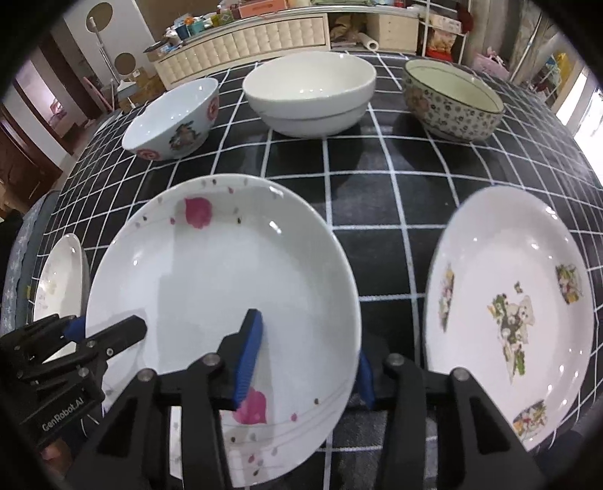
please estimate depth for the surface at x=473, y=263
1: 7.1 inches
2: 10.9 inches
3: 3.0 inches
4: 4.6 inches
4: 4.6 inches
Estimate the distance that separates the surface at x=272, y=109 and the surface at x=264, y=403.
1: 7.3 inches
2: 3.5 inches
1: 7.3 inches
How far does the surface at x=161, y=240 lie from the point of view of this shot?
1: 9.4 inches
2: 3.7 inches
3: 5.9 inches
3: 5.9 inches
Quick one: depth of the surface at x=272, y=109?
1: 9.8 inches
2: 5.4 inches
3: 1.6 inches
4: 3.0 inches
2: 5.4 inches
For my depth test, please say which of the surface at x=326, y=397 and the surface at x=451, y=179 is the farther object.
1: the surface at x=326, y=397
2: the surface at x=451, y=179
2: the surface at x=451, y=179
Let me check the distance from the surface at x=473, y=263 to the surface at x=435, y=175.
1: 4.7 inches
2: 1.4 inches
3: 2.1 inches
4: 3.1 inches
4: 3.1 inches
